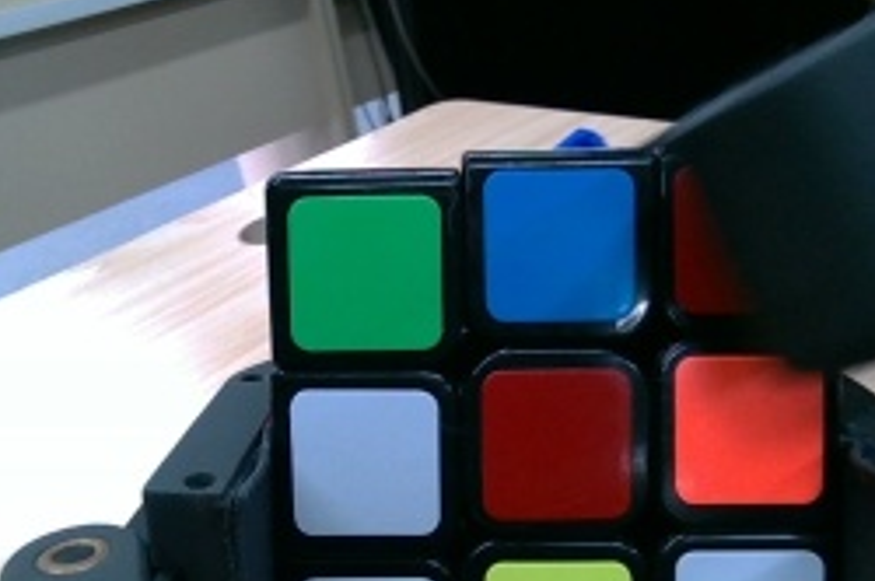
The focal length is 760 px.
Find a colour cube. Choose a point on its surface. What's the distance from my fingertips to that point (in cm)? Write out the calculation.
Where the fingertips would meet: at (521, 412), depth ≈ 11.2 cm
Colour cube: at (554, 519), depth ≈ 8.4 cm
Forward = object depth − fingertip depth = 8.4 − 11.2 = -2.8 cm
Right of the fingertips ≈ 0.1 cm
Down from the fingertips ≈ 1.1 cm
Total distance = √(forward² + right² + down²) = √((-2.8)² + 0.1² + 1.1²) = 3.0 cm
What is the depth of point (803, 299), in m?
0.09
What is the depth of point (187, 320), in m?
0.39
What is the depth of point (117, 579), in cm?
6.6
